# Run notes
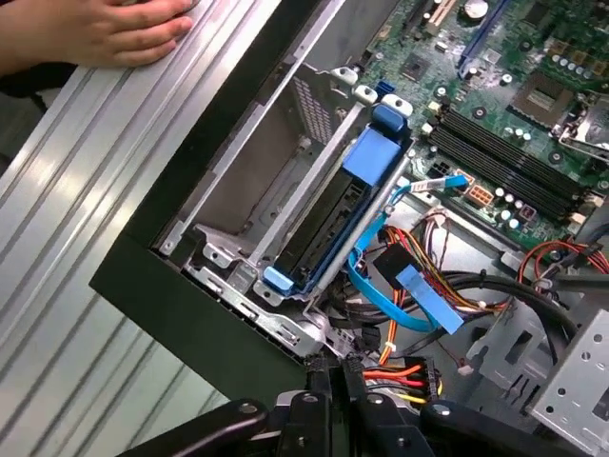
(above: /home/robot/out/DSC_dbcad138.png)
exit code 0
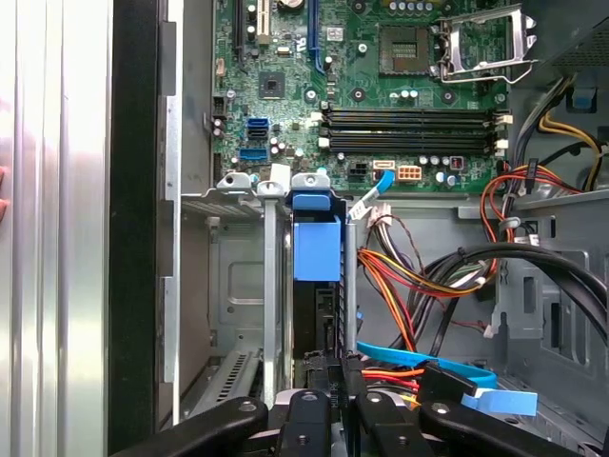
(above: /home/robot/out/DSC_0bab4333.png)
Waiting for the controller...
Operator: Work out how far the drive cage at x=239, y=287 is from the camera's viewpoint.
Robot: roughly 325 mm
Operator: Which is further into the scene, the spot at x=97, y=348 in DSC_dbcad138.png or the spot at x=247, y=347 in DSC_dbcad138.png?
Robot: the spot at x=97, y=348 in DSC_dbcad138.png
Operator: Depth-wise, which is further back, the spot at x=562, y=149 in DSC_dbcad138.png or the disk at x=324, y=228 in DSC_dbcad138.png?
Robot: the spot at x=562, y=149 in DSC_dbcad138.png
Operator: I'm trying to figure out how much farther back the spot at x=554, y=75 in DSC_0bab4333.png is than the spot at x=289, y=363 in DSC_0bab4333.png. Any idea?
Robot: roughly 128 mm
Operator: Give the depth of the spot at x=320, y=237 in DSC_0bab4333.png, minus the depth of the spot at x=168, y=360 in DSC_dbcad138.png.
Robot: -204 mm
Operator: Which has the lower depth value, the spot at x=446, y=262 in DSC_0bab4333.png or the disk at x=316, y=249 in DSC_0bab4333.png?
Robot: the disk at x=316, y=249 in DSC_0bab4333.png
